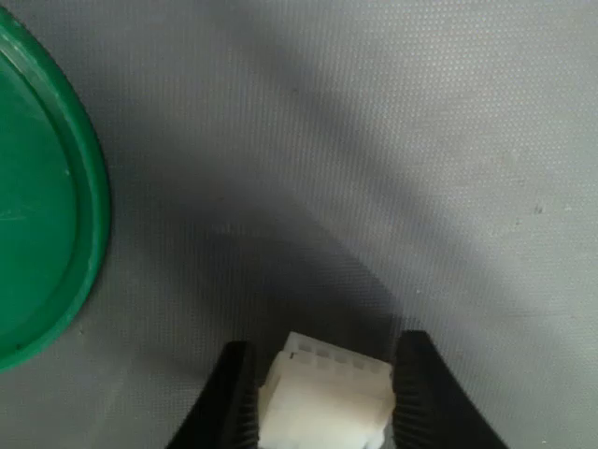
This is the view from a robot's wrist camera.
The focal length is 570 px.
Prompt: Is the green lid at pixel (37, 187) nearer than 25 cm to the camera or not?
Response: yep

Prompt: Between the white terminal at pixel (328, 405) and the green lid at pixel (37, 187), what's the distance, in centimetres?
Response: 6.9 cm

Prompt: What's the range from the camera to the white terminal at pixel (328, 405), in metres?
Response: 0.109 m

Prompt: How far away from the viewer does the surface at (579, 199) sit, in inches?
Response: 4.4 in

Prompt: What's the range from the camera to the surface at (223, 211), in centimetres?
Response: 11.4 cm

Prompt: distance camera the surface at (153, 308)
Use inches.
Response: 4.8 in

